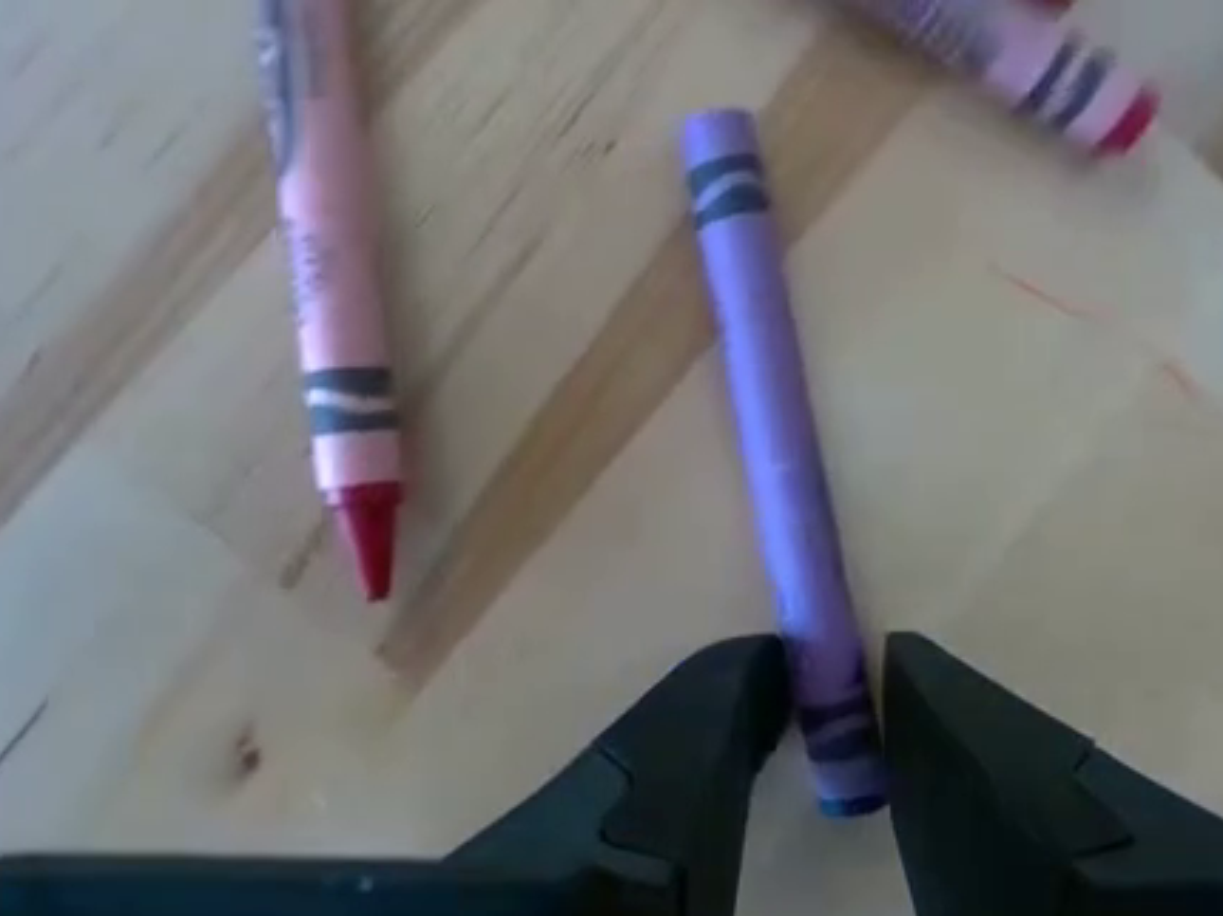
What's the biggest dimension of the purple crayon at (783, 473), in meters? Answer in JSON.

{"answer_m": 0.078}

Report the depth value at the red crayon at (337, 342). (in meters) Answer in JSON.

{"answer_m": 0.089}

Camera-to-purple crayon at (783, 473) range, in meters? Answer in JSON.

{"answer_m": 0.101}

